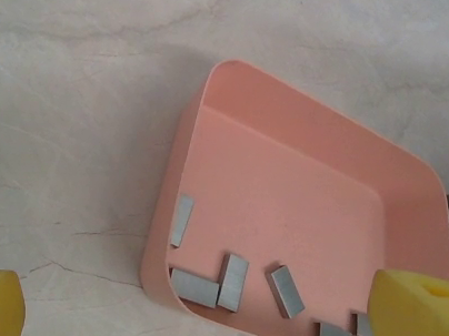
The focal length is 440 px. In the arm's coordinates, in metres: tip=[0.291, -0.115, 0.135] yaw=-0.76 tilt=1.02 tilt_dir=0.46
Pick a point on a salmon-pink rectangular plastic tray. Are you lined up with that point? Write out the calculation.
Salmon-pink rectangular plastic tray: at (293, 185)
Where the gripper would land if lowered straight down: (58, 322)
Error right in the image ≈ 0.134 m
Error up in the image ≈ 0.082 m
Image right, in the arm's axes = (cos(yaw), sin(yaw)) = (cos(-0.76), sin(-0.76)) = (0.725, -0.689)
Image up, in the arm's axes = (-sin(yaw), cos(yaw)) = (0.689, 0.725)
Move = error right × image right + error up × image up = 0.134 × (0.725, -0.689) + 0.082 × (0.689, 0.725) = (0.154, -0.033) m
Goal = tip + move = (0.291, -0.115) + (0.154, -0.033) = (0.445, -0.148) m
Distance to move = √(0.154² + (-0.033)²) = 0.157 m
Lined up (within 0.02 m)? 0.157 ≥ 0.02, so no
